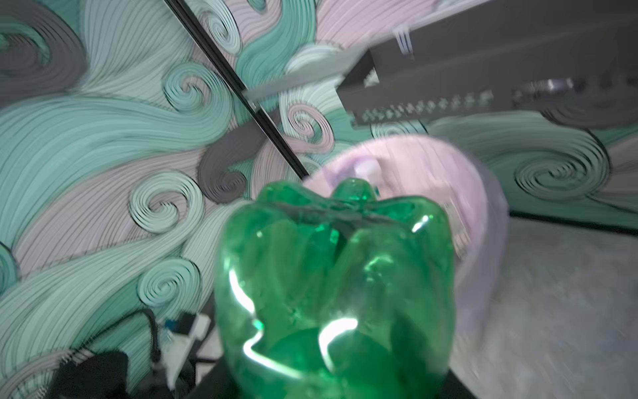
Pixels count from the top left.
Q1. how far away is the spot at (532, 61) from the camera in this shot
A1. About 6.9 inches

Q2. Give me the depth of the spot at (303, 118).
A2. About 26.5 inches

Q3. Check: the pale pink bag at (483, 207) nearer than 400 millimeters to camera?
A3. Yep

